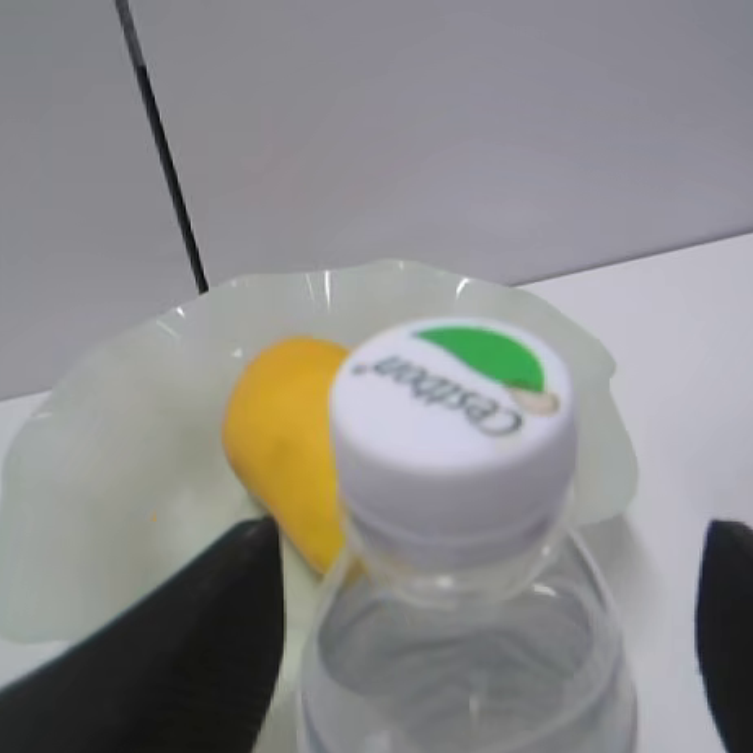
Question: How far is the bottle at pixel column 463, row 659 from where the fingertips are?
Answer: 9 mm

